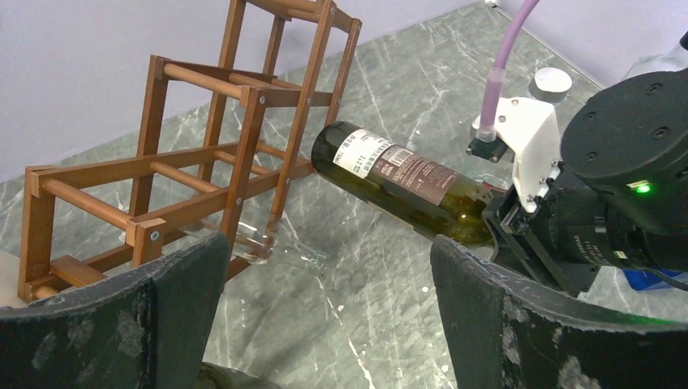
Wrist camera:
**Question:** Locate a rack and estimate the distance from the camera (centimeters). If it isn't there, say "null".
**Answer:** [244, 146], 33.5 cm

**Question:** Point to a held bottle, then give the depth in centimeters. If it isn't there, say "null".
**Answer:** [397, 183], 35.2 cm

